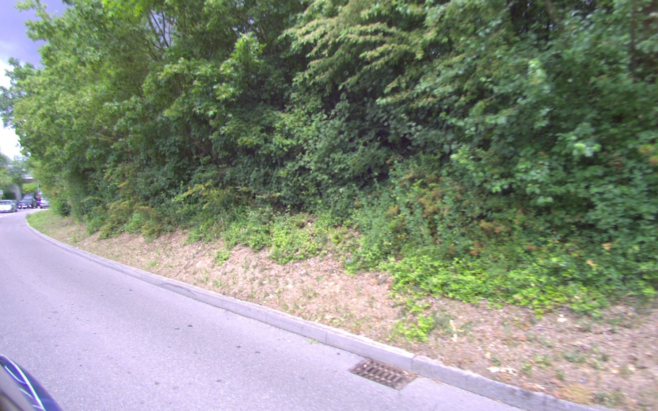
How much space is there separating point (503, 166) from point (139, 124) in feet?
26.5

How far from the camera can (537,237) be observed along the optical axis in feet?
11.9

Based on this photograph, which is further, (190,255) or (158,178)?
(158,178)

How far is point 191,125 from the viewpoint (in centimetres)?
843

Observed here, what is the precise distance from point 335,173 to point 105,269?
237 inches

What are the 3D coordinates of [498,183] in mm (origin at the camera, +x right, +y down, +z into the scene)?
(1912, -250, 4195)

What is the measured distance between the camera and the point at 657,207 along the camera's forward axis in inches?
124

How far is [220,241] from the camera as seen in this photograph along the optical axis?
7159mm

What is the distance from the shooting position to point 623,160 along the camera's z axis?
142 inches

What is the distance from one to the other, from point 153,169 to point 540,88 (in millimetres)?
9300

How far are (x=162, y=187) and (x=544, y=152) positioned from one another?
333 inches

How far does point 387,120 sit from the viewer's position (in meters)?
5.54

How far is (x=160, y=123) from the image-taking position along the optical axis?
335 inches

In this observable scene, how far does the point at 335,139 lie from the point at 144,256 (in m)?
5.43

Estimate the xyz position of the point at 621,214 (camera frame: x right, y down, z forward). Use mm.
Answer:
(2456, 69, 3153)

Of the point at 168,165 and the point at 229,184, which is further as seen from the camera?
the point at 168,165

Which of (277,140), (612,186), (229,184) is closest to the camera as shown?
(612,186)

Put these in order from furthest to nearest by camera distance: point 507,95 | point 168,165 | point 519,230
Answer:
1. point 168,165
2. point 507,95
3. point 519,230

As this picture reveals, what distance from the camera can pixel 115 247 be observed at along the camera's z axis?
32.4 ft

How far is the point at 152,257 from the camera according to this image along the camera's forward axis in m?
7.98

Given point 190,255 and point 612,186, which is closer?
point 612,186

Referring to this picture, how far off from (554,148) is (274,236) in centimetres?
428

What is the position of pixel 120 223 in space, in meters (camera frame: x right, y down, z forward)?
(-6.73, 0.55, 11.52)
